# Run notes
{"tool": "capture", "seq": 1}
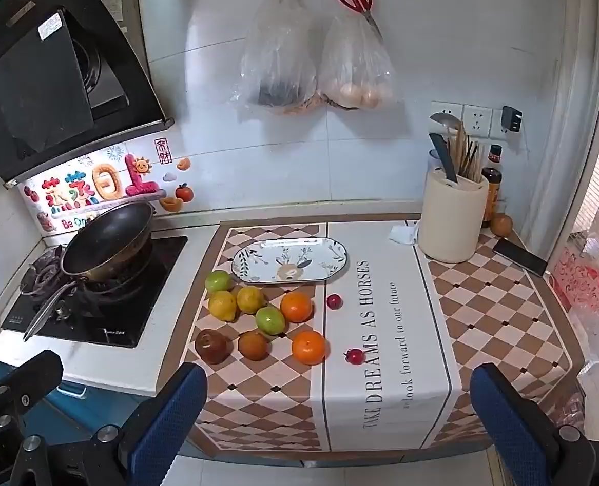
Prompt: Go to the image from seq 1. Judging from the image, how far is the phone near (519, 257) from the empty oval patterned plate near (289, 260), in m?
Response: 0.608 m

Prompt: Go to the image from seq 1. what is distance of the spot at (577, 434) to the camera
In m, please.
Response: 0.050 m

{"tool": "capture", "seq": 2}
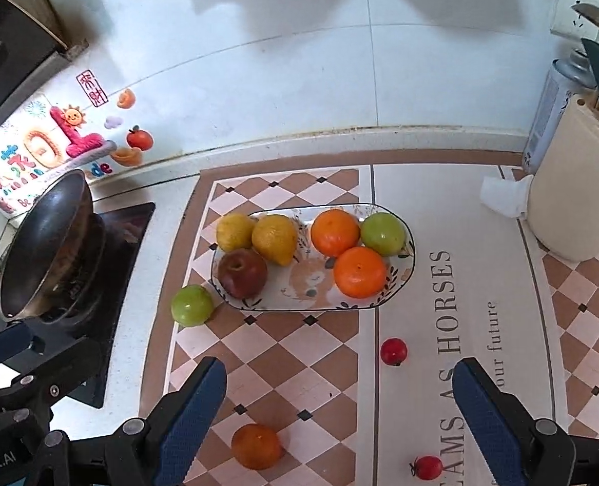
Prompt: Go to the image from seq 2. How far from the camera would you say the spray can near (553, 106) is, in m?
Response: 0.309 m

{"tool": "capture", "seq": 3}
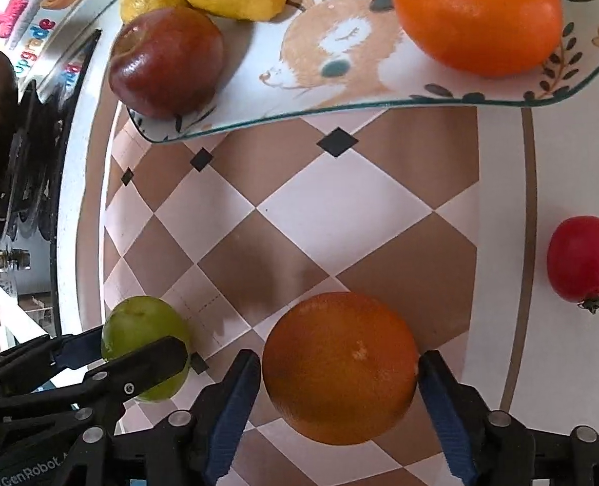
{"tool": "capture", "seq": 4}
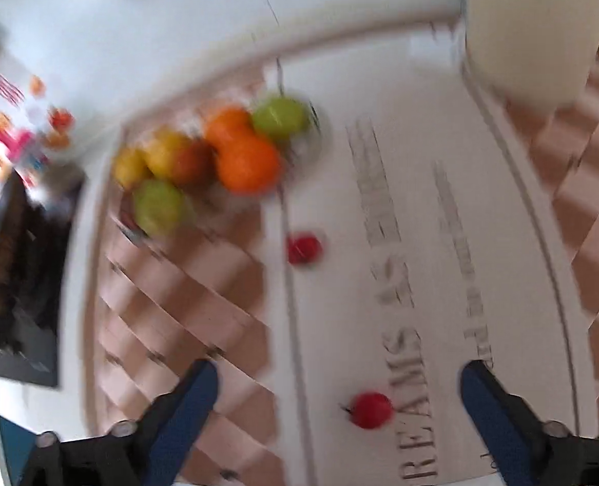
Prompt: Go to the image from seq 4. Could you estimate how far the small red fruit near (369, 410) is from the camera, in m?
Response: 0.197 m

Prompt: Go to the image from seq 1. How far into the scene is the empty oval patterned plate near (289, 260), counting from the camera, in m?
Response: 0.781 m

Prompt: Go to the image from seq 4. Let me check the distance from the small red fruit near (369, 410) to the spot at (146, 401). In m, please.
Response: 0.252 m

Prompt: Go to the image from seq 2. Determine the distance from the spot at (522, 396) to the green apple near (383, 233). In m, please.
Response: 0.268 m

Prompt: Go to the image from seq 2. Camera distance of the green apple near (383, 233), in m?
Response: 0.374 m

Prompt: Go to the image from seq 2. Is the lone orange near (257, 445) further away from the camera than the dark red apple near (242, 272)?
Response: No

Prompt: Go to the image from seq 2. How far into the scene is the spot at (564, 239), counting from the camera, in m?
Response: 0.322 m

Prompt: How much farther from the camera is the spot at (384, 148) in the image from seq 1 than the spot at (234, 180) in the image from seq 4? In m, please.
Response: 0.512 m

